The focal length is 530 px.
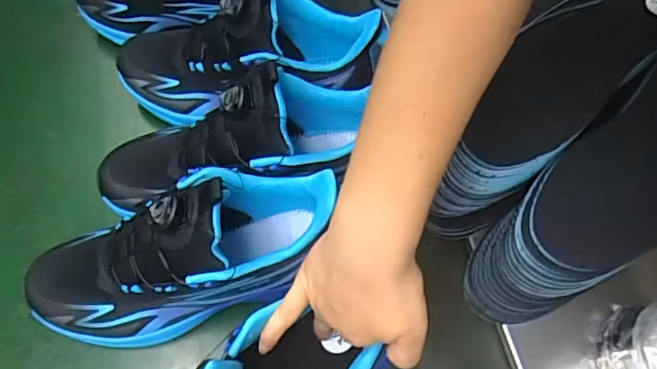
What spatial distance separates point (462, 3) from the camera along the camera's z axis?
0.807ft

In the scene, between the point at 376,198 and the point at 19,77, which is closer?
the point at 376,198

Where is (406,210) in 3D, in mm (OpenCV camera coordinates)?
(41, 14, 280)

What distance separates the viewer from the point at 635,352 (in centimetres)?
35.9

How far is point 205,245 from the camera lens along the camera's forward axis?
0.348 m

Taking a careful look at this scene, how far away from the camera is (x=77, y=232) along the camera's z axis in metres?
0.494

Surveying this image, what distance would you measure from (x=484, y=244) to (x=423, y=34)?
22.7 centimetres

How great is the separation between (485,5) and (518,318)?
264 mm

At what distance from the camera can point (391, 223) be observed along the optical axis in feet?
0.926

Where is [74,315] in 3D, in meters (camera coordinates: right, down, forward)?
(-0.193, 0.100, 0.404)

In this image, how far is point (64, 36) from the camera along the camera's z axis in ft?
1.937

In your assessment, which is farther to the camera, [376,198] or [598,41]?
[598,41]

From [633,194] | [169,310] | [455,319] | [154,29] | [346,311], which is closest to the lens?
[346,311]

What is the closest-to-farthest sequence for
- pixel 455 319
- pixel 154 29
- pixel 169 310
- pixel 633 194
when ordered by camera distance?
1. pixel 633 194
2. pixel 169 310
3. pixel 455 319
4. pixel 154 29

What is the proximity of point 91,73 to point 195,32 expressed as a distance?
0.155m

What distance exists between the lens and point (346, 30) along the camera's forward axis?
48.5cm

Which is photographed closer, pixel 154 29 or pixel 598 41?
pixel 598 41

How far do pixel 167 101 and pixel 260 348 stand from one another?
0.265m

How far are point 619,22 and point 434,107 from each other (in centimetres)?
24.4

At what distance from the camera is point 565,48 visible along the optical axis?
42.7cm

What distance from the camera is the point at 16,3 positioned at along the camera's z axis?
0.601 m

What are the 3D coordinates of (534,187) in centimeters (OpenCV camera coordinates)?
(13.8, 0.2, 35.8)

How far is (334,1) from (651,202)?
16.09 inches
